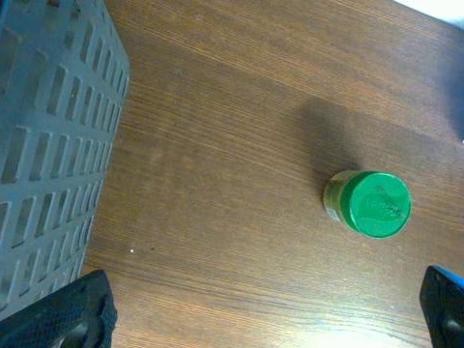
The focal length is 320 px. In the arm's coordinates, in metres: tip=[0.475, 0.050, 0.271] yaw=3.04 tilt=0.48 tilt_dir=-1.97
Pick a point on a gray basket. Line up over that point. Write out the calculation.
Gray basket: at (41, 100)
Going straight down, the gripper lands at: (232, 203)
Offset right in the picture ≈ -0.106 m
Offset up in the picture ≈ 0.072 m
Picture right, in the arm's axes = (cos(yaw), sin(yaw)) = (cos(3.04), sin(3.04)) = (-0.995, 0.101)
Picture up, in the arm's axes = (-sin(yaw), cos(yaw)) = (-0.101, -0.995)
Move = offset right × picture right + offset up × picture up = -0.106 × (-0.995, 0.101) + 0.072 × (-0.101, -0.995) = (0.098, -0.082) m
New position = tip + move = (0.475, 0.050) + (0.098, -0.082) = (0.573, -0.032) m
Length of the move = √(0.098² + (-0.082)²) = 0.128 m
Already lined up (within 0.02 m)? 0.128 ≥ 0.02, so no
